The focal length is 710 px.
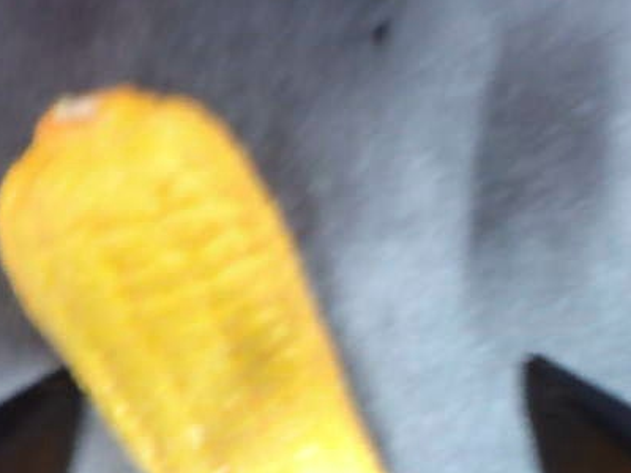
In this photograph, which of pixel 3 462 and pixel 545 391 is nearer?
pixel 3 462

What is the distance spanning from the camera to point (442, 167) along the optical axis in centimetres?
16.2

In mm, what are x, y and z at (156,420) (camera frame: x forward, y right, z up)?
(111, -24, -28)

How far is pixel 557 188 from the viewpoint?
0.565ft

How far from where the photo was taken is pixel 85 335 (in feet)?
0.35

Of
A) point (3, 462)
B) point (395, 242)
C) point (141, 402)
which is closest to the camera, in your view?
point (3, 462)

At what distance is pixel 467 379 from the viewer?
0.17 metres

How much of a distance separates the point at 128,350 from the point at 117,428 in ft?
0.05

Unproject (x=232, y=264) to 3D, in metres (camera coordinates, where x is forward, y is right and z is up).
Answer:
(0.109, -0.013, -0.004)

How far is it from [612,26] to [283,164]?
3.40 inches

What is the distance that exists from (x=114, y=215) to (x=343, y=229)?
65 mm

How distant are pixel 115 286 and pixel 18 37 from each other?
58 mm

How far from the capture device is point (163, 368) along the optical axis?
10.8 centimetres

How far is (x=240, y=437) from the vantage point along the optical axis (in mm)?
98

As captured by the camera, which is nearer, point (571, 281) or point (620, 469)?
point (620, 469)

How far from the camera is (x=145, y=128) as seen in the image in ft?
0.35

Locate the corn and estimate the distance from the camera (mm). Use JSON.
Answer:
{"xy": [197, 363], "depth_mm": 109}

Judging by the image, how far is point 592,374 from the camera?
0.600 ft
